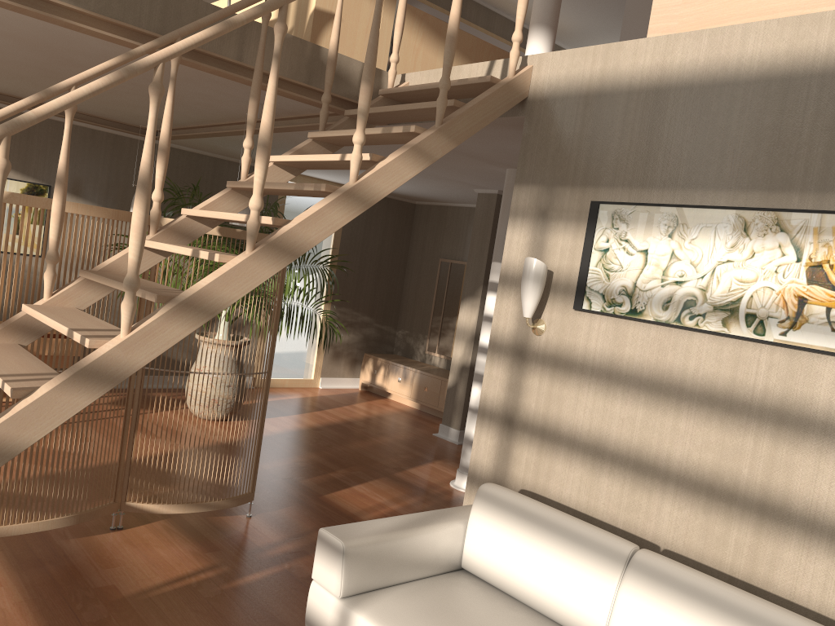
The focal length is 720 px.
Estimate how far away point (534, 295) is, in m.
3.277
